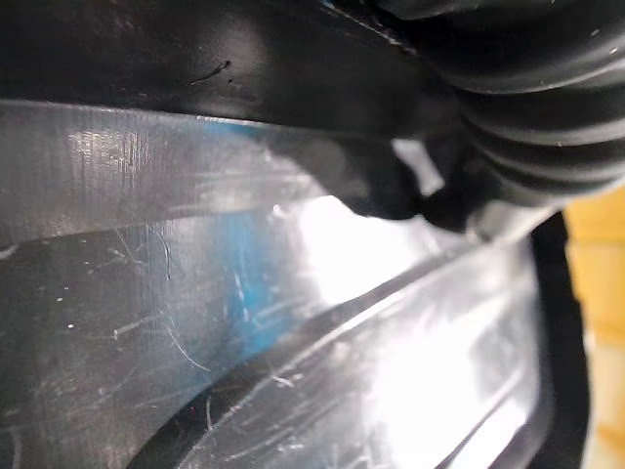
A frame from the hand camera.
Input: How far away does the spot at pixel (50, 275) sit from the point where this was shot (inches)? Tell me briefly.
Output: That's 2.9 inches.
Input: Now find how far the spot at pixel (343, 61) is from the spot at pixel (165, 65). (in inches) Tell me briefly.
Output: Just about 1.9 inches.
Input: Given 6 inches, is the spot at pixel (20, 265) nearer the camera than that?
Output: yep
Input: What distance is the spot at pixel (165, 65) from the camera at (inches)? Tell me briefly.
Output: I'd say 3.1 inches.
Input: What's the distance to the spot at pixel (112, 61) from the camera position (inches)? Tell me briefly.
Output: The depth is 2.9 inches.
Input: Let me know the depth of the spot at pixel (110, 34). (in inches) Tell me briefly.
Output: The spot at pixel (110, 34) sits about 2.7 inches away.
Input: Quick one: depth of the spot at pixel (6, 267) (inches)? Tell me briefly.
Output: Approximately 2.8 inches.
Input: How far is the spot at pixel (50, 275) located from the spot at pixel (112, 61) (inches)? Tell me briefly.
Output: 2.2 inches or so.
